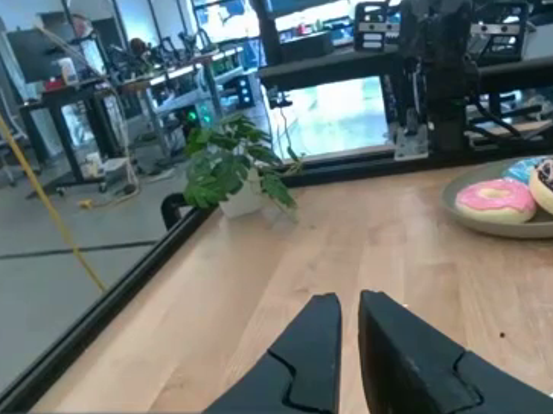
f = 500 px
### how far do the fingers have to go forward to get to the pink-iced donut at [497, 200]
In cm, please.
Still 36.6 centimeters.

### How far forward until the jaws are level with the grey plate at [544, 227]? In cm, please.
Approx. 30.4 centimeters.

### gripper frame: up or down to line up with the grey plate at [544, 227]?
Shift down.

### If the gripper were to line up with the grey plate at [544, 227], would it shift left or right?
Looks like right.

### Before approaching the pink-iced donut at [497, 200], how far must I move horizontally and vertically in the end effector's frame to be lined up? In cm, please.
Move 18.6 centimeters right and 9.4 centimeters down.

